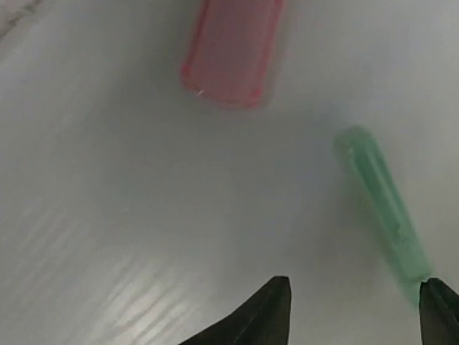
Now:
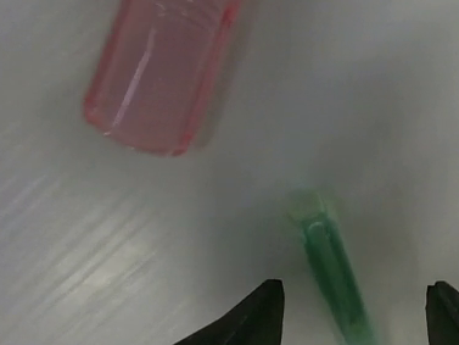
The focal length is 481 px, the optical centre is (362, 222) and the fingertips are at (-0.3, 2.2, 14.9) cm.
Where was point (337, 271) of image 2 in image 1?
[380, 184]
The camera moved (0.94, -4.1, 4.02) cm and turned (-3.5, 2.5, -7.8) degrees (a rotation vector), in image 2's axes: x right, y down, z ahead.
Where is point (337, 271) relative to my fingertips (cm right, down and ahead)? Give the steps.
In image 1: (380, 184)
Lens distortion: small
Without the rotation = (380, 184) rotated by (3.5, -2.5, 7.8) degrees = (366, 156)
Disparity in y = 156 - 271 = -115 px
Pixels from centre = 156 - 222 = -66 px
Depth = (focal length * move down - pixels from centre * move ahead) / disparity = (481 * (-4.1) - (-66) * 4.02) / (-115) = (-1972.1 - (-265.32)) / (-115) = -1706.78 / (-115) = 14.8 cm
Right of the camera = (x - centre x) * depth / focal length = (337 - 362) * 14.8 / 481 = -0.8 cm
Down from the camera = (y - centre y) * depth / focal length = (271 - 222) * 14.8 / 481 = 1.5 cm
Offset = (right, down, depth) - fingertips = (-0.8, 1.5, 14.8) - (-0.3, 2.2, 14.9) = (-0.5, -0.7, -0.1) cm
Between the fingers? yes
